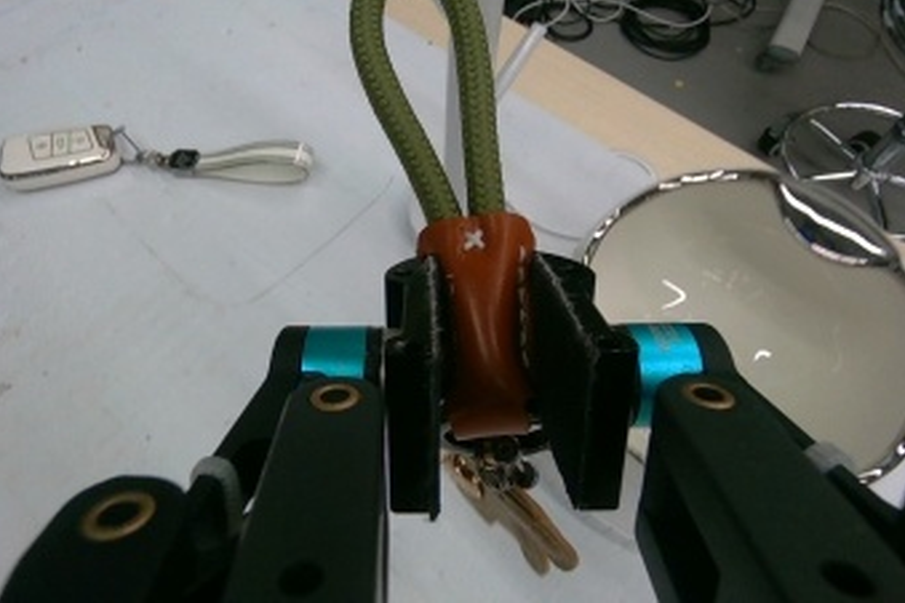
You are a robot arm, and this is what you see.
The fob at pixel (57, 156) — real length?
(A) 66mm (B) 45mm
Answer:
(A) 66mm
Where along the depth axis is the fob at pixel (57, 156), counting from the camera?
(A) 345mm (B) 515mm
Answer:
(A) 345mm
